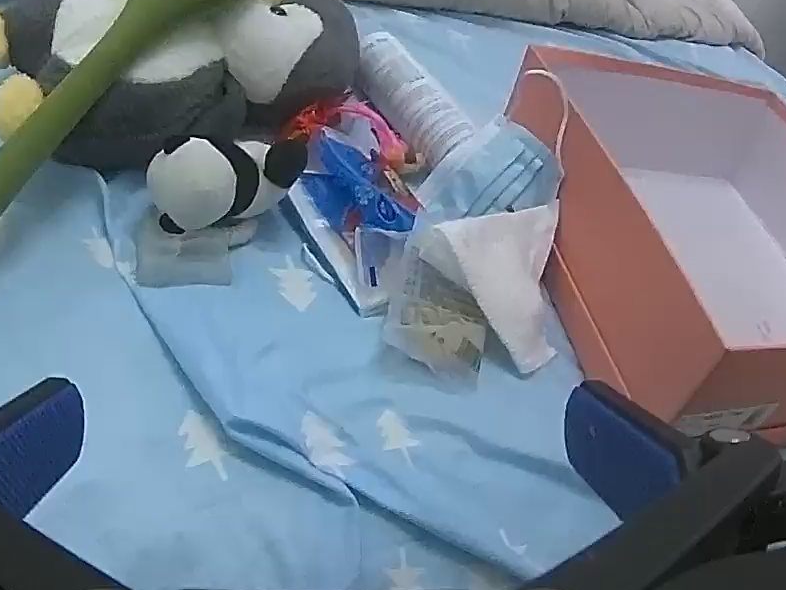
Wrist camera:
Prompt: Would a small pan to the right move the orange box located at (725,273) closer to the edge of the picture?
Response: No.

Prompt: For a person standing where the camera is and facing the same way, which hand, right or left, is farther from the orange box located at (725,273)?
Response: Left.

